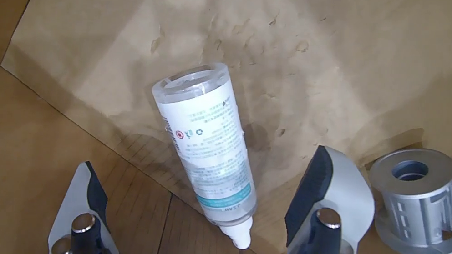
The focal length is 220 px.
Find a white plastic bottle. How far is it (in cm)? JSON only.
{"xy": [196, 102], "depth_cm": 10.2}
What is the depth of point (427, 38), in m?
0.12
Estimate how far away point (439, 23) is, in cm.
11.2
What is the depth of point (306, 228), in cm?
8.0
